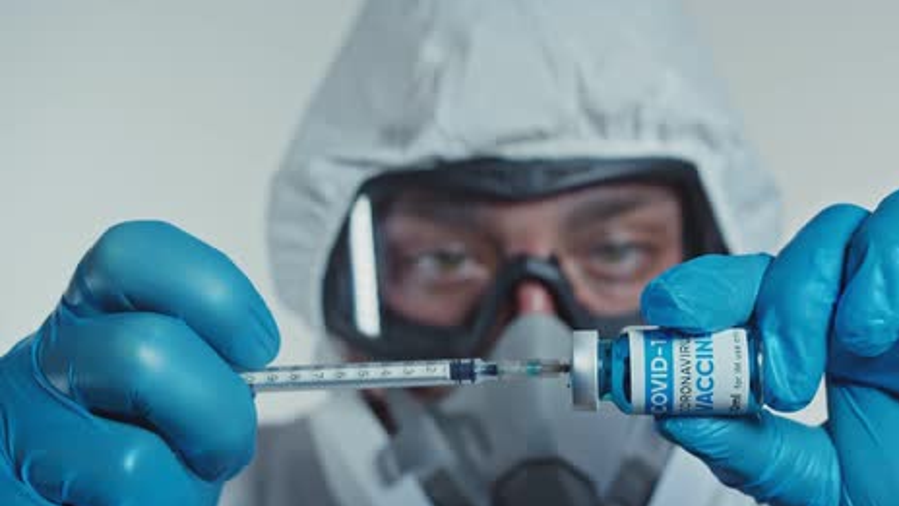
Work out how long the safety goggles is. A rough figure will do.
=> around 19cm
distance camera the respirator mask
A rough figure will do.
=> around 61cm
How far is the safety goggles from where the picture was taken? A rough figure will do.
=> around 63cm
